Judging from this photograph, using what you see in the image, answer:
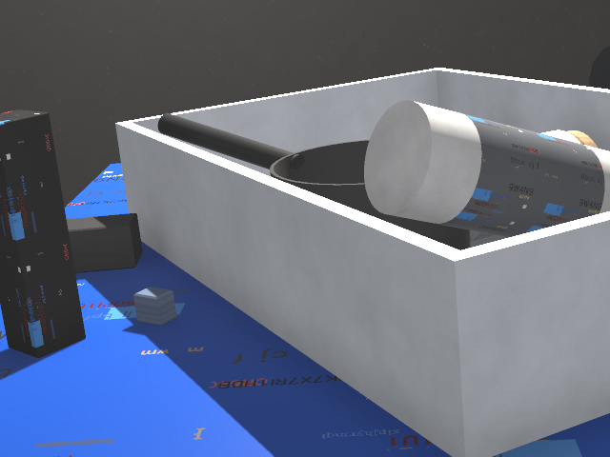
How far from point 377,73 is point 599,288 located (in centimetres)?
290.4

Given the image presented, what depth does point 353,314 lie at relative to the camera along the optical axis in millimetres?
654

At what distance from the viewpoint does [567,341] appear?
583mm

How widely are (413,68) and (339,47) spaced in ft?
0.87

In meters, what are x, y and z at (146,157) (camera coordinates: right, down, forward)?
(-0.152, -0.068, 0.982)

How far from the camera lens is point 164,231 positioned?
0.98 m

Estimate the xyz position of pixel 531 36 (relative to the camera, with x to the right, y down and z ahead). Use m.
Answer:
(0.775, -0.657, 3.510)

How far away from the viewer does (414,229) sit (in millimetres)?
816

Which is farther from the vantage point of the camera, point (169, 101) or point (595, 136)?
point (169, 101)

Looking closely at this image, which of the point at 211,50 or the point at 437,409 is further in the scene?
the point at 211,50

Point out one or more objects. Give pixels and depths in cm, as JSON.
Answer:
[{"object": "box", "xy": [34, 241], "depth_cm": 76.1}]

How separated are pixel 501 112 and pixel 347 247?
52.2cm

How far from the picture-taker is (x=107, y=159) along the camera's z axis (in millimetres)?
3328

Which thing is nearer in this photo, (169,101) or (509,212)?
(509,212)

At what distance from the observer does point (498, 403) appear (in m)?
0.57

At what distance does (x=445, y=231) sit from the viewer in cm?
83.4

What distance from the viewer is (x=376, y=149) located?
69.3 cm

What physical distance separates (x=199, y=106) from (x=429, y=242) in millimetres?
2835
